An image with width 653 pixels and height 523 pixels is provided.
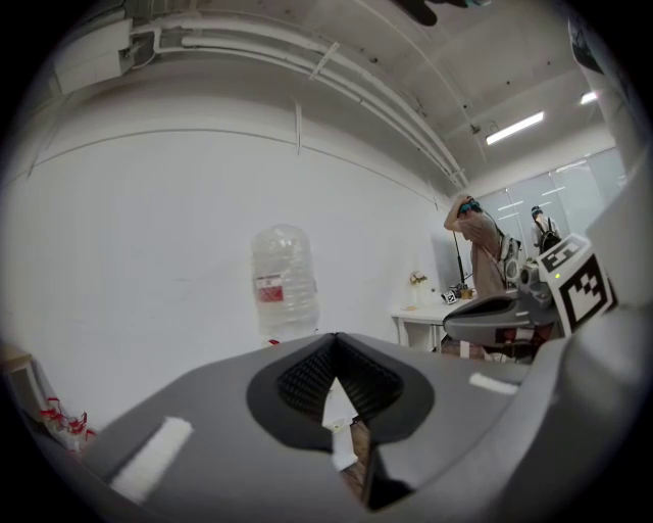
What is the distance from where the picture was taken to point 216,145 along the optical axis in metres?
0.688

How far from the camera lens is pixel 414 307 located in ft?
3.849

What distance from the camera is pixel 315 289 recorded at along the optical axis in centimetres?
65.3

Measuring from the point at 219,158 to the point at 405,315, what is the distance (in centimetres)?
163.4

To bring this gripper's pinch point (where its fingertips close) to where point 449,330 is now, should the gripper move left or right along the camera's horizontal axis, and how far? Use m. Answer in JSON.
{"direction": "right", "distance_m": 0.140}

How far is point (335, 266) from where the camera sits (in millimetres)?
964

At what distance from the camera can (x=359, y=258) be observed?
1.082 m

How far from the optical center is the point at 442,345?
1.538 metres

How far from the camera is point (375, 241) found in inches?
47.75

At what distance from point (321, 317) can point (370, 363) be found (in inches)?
32.82

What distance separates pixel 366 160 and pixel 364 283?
4.103 feet

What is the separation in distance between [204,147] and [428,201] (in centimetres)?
271.8

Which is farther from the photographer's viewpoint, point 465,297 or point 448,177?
point 448,177

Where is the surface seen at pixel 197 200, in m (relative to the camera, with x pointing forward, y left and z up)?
(0.611, 0.670, 0.299)

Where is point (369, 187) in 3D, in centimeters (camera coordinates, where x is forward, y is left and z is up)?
(132.4, -38.0, 67.1)

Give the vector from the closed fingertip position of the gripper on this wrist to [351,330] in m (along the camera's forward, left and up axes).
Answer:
(0.824, -0.138, -0.408)

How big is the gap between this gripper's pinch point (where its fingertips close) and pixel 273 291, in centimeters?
48.0

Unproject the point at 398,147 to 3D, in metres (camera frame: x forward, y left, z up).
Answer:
(1.986, -1.098, 1.771)

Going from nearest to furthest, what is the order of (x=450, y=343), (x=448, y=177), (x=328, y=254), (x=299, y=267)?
(x=299, y=267), (x=328, y=254), (x=450, y=343), (x=448, y=177)

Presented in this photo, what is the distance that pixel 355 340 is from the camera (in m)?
0.091

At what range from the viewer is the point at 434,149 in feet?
5.548

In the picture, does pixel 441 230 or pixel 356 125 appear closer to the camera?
pixel 356 125

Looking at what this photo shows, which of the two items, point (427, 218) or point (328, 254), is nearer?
point (328, 254)

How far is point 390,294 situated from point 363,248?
1.467 ft

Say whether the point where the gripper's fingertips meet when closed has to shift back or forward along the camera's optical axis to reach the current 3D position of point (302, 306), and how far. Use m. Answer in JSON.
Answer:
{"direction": "forward", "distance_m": 0.455}

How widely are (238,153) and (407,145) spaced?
2.804m

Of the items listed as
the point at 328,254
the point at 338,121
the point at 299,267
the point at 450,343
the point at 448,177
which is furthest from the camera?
the point at 448,177
